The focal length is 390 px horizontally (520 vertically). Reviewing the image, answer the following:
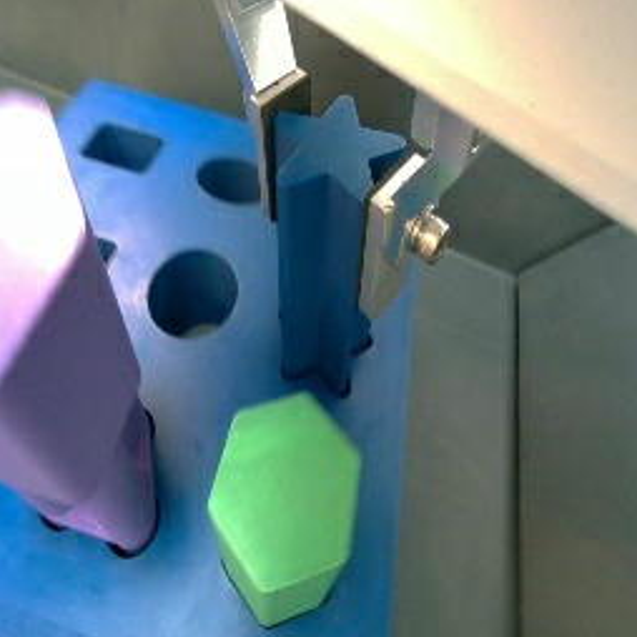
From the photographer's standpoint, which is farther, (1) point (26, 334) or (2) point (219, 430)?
(2) point (219, 430)

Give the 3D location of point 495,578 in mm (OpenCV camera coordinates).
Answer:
(88, 97, 195)

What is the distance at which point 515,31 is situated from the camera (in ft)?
0.214

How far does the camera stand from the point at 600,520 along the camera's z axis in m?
0.181

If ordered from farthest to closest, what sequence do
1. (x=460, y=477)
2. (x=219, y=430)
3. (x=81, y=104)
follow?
(x=81, y=104)
(x=460, y=477)
(x=219, y=430)

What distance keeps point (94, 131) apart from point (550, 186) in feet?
0.965

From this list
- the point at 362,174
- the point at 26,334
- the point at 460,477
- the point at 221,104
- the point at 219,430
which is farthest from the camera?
the point at 221,104

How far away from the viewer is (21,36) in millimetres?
323

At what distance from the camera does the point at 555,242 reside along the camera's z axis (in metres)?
0.275

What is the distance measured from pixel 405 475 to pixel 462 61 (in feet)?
0.578

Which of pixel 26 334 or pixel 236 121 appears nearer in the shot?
pixel 26 334

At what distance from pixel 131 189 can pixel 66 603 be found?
0.511ft

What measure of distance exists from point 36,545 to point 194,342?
0.260 ft

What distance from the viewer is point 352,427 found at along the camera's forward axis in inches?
6.61

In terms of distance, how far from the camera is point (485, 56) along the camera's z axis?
6.7 centimetres

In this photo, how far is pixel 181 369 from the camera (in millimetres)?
170

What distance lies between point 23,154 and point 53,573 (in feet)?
0.360

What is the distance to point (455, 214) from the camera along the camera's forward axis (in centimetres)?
28.6

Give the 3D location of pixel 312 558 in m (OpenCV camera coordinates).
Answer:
(-0.002, 0.044, 0.095)

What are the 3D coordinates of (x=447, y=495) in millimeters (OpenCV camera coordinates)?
(70, 72, 212)

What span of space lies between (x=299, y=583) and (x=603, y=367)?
19.8 cm

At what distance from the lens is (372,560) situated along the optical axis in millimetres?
145

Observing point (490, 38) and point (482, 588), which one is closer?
point (490, 38)
